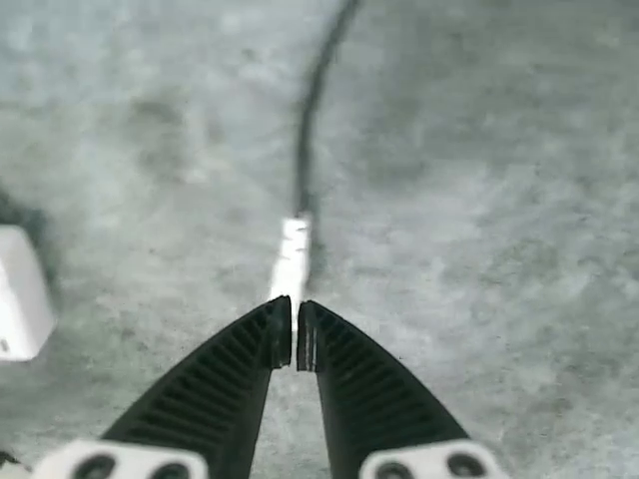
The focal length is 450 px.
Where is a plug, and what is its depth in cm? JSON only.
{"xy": [292, 254], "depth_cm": 16.1}
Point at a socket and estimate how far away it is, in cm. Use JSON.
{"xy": [20, 304], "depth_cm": 15.1}
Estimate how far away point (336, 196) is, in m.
0.147
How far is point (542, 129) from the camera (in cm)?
13.5
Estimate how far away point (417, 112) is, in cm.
13.2
